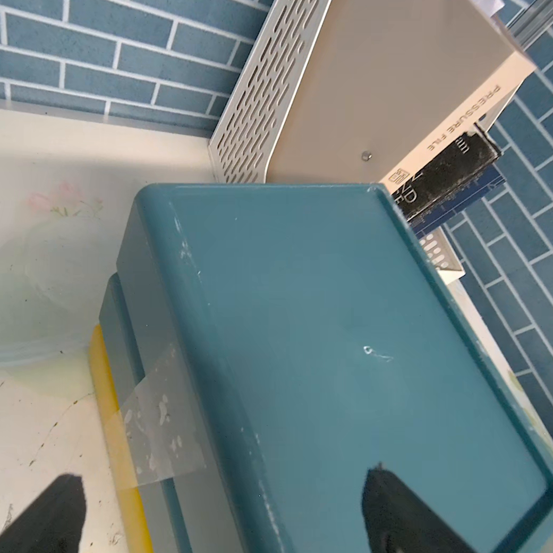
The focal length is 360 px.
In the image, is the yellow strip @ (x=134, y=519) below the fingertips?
yes
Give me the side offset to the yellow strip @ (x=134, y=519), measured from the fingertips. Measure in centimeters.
6.6cm left
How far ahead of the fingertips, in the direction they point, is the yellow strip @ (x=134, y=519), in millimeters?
96mm
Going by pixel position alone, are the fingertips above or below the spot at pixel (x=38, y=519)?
above
